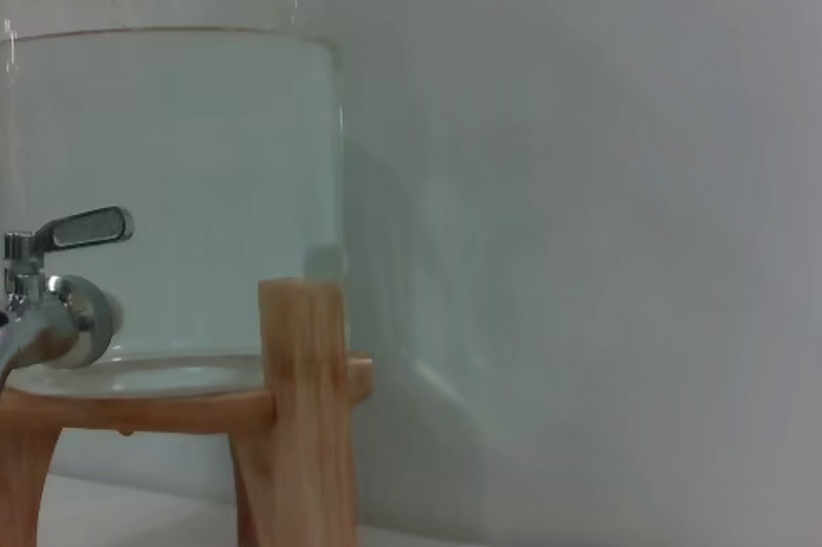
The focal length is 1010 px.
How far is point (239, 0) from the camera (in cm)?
37.2
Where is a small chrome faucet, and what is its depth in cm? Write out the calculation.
Position in the image: (56, 319)
Edge pixels: (5, 290), (113, 332)
Size in the image = sqrt((113 - 5)^2 + (332 - 290)^2) = 116 px
Physical size: about 4.0 cm
Distance = focal length * physical size / size in the image = 1010 * 4.0 / 116 = 34.8 cm
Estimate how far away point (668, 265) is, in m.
0.443
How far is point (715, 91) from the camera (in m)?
0.424
